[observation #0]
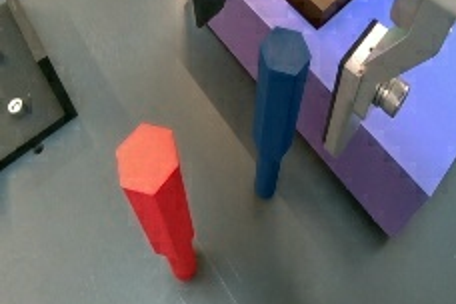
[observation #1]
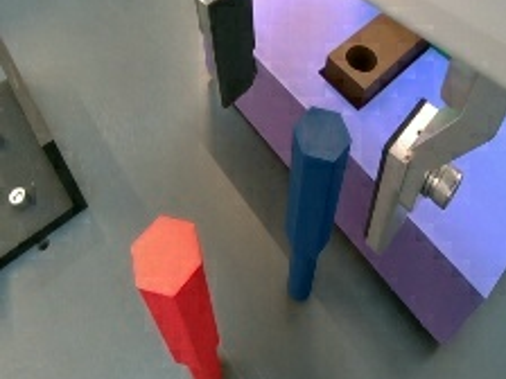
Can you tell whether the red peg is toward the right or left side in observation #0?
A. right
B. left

B

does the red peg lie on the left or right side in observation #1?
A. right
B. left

B

